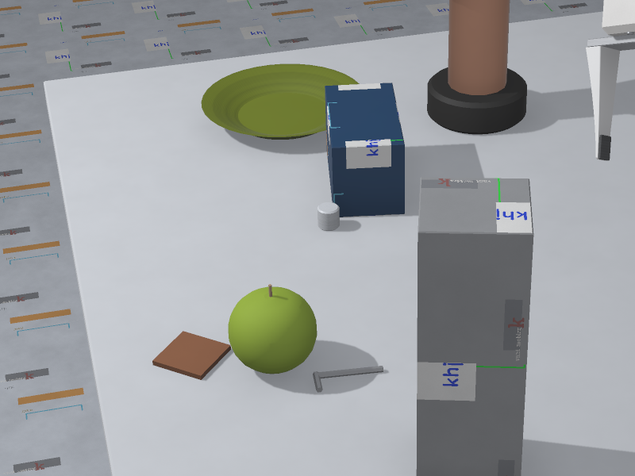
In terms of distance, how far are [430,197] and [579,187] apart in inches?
18.62

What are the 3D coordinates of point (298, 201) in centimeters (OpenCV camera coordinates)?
(-1.8, -3.4, 139.7)

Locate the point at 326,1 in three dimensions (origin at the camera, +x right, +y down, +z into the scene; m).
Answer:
(0.024, -0.632, 4.001)

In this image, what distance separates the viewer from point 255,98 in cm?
157.3

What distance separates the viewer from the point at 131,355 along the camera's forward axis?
1198 mm

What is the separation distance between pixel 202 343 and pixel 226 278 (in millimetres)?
101

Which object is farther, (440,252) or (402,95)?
(402,95)

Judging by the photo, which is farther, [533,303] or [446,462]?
[533,303]

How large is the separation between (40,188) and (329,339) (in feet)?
6.806

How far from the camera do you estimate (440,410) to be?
100.0 centimetres

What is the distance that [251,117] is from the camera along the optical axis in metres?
1.538

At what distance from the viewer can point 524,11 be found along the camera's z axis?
12.803 feet

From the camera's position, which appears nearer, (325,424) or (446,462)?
(446,462)

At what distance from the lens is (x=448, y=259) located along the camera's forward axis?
3.075 ft

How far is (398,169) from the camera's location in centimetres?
134.5

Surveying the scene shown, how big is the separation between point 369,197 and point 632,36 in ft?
1.198

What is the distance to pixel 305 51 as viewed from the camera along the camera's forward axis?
168.0cm
